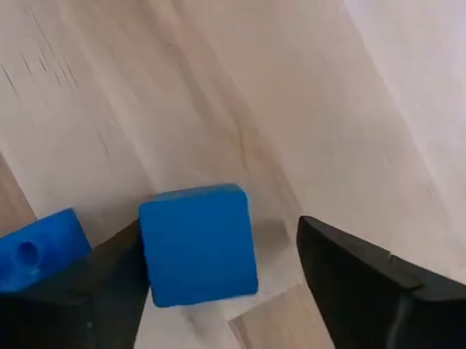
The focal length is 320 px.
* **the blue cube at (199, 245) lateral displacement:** 11 mm to the left
